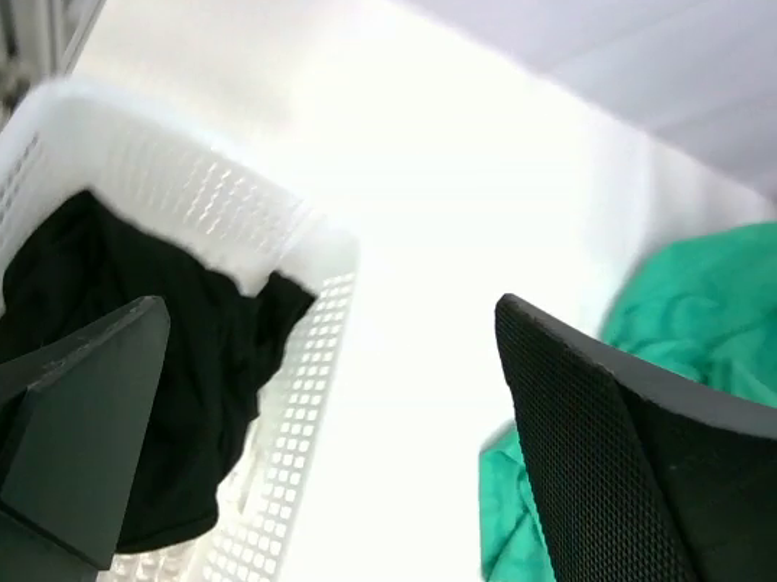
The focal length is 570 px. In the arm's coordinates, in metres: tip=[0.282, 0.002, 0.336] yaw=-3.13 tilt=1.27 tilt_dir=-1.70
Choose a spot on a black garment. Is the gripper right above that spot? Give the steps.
Black garment: pixel (88, 263)
Spot straight below the gripper: (185, 387)
Gap right in the picture ≈ -0.062 m
Gap up in the picture ≈ 0.079 m
Picture right, in the arm's axes = (cos(yaw), sin(yaw)) = (cos(-3.13), sin(-3.13)) = (-1.000, -0.012)
Picture up, in the arm's axes = (-sin(yaw), cos(yaw)) = (0.012, -1.000)
Move = gap right · picture right + gap up · picture up = -0.062 · (-1.000, -0.012) + 0.079 · (0.012, -1.000) = (0.063, -0.078) m
Goal = tip + move = (0.282, 0.002) + (0.063, -0.078) = (0.345, -0.076) m
Length of the move = √(0.063² + (-0.078)²) = 0.100 m
Lined up (within 0.02 m)? 0.100 ≥ 0.02, so no
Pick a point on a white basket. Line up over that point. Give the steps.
White basket: pixel (75, 135)
Spot straight below the gripper: (185, 387)
Gap right in the picture ≈ -0.084 m
Gap up in the picture ≈ 0.172 m
Picture right, in the arm's axes = (cos(yaw), sin(yaw)) = (cos(-3.13), sin(-3.13)) = (-1.000, -0.012)
Picture up, in the arm's axes = (-sin(yaw), cos(yaw)) = (0.012, -1.000)
Move = gap right · picture right + gap up · picture up = -0.084 · (-1.000, -0.012) + 0.172 · (0.012, -1.000) = (0.086, -0.171) m
Goal = tip + move = (0.282, 0.002) + (0.086, -0.171) = (0.368, -0.169) m
Length of the move = √(0.086² + (-0.171)²) = 0.191 m
Lined up already (within 0.02 m)? 0.191 ≥ 0.02, so no
